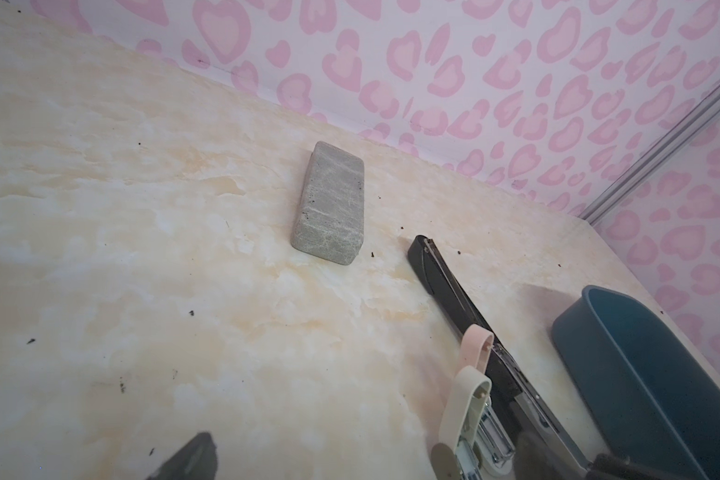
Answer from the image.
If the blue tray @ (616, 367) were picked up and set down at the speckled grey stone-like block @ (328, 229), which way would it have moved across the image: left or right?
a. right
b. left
b.
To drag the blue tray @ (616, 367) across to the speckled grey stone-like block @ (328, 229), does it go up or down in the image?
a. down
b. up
b.
